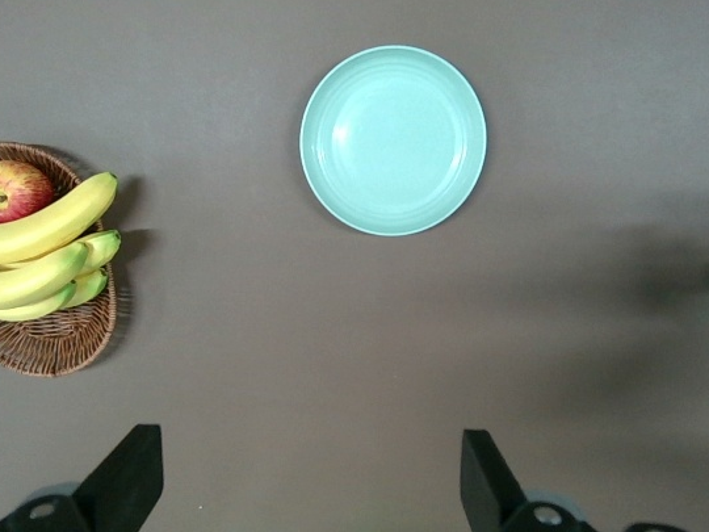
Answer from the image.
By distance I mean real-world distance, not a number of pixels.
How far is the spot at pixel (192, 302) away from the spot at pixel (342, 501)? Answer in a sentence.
It comes to 32.6 cm.
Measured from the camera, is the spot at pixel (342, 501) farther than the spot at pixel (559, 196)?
yes
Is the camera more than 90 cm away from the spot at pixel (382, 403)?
no
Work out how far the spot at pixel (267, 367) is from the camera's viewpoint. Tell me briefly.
About 63.0 cm from the camera.
